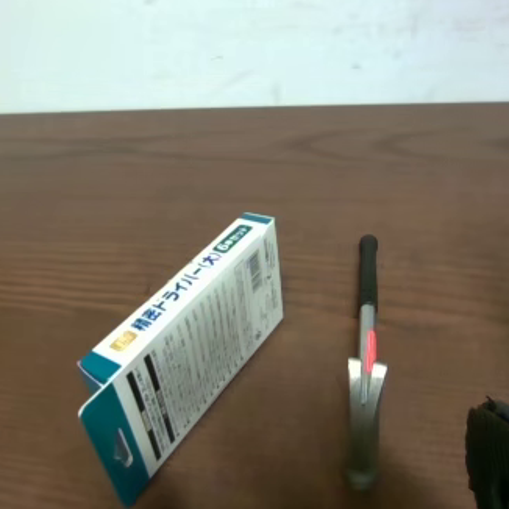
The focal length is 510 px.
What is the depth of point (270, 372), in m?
0.298
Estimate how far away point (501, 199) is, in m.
0.414
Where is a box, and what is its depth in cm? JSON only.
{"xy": [160, 367], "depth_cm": 23.0}
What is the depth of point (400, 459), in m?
0.248
